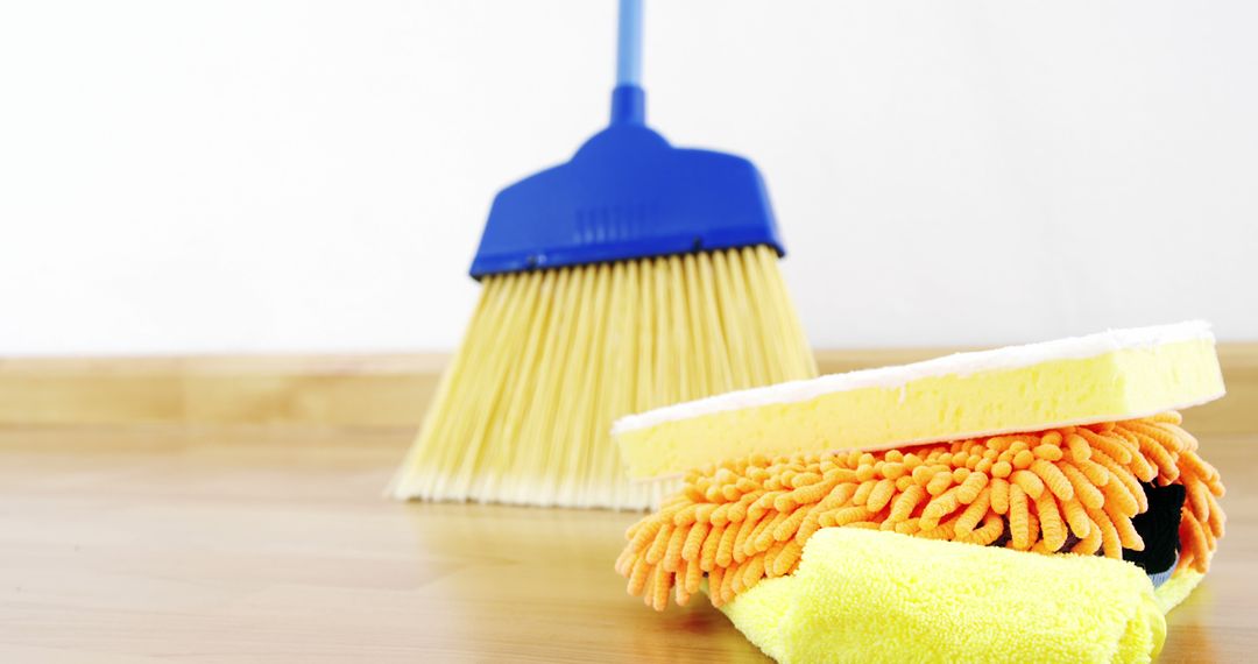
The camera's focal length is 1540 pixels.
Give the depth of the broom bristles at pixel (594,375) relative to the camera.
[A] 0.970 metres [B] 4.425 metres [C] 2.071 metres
[A]

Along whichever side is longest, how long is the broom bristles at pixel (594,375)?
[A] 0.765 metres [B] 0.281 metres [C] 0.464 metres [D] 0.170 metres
[B]

